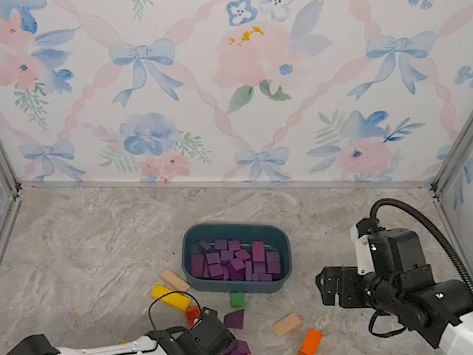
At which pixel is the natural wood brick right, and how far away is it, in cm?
(292, 322), 96.5 cm
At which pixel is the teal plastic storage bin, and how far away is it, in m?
(235, 258), 1.041 m
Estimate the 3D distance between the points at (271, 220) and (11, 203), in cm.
71.7
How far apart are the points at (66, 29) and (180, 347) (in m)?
0.70
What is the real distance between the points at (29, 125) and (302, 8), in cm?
69.3
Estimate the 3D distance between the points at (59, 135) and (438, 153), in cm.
99.7
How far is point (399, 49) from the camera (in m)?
0.97
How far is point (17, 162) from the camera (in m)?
1.21
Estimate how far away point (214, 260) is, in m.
1.04
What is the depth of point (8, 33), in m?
0.94
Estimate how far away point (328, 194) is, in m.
1.22
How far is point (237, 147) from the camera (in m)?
1.17
